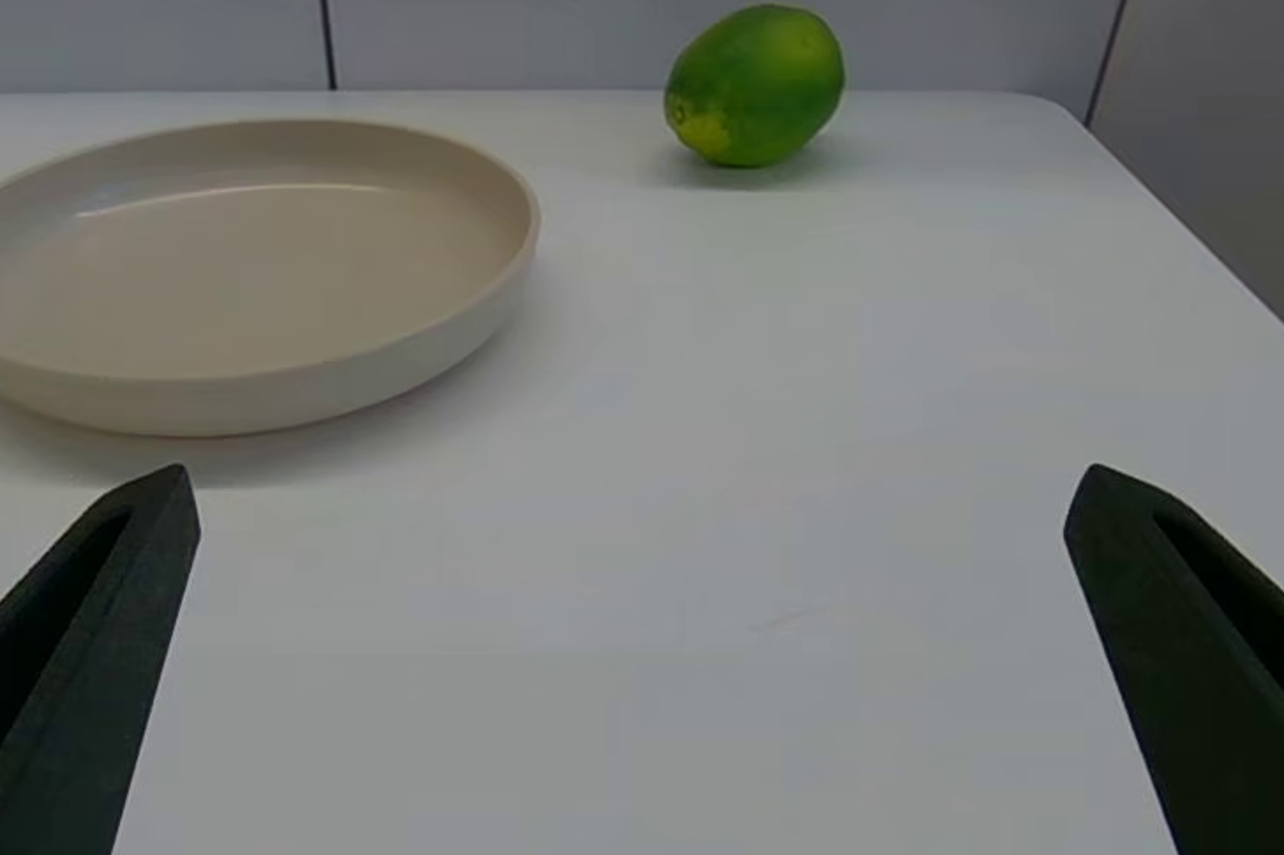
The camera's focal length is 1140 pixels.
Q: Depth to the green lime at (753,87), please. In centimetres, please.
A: 45.4 cm
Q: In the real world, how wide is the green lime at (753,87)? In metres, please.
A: 0.073 m
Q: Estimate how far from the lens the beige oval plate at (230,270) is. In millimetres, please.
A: 411 mm
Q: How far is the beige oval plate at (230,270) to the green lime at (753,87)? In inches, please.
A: 8.6 in
